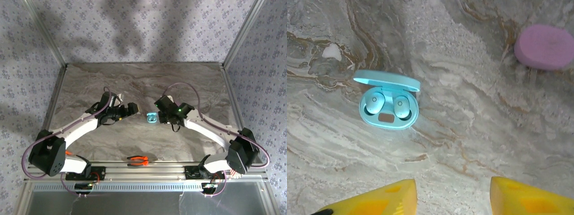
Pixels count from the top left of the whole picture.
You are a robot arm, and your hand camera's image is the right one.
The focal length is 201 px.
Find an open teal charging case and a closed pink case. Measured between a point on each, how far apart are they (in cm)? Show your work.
Open teal charging case: at (388, 103), depth ≈ 19.9 cm
Closed pink case: at (544, 46), depth ≈ 19.9 cm
Gap across the image ≈ 16.6 cm
Depth gap = 19.9 − 19.9 = 0.0 cm
Straight-line distance = √(gap across the image² + depth gap²) = √(16.6² + 0.0²) = 16.6 cm
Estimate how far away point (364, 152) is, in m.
0.213
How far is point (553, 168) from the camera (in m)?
0.218
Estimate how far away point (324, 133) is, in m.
0.213
